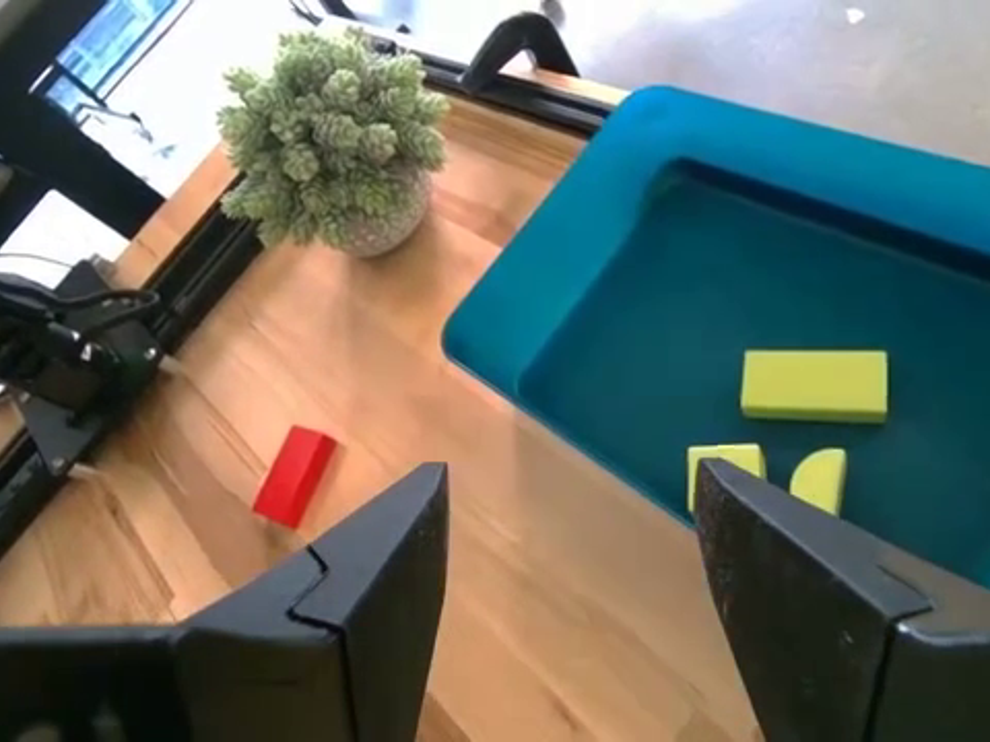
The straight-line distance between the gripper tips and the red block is 0.341m.
